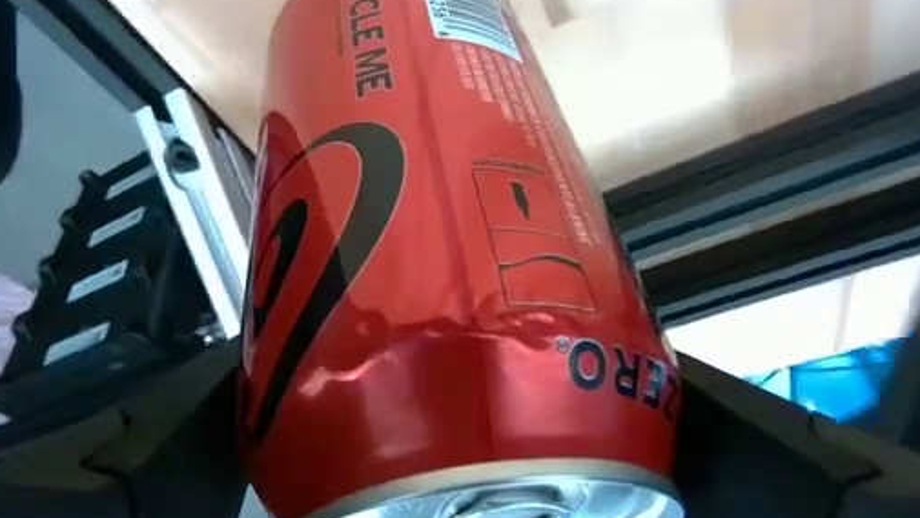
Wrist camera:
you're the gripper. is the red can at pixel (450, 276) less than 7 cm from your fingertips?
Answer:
yes
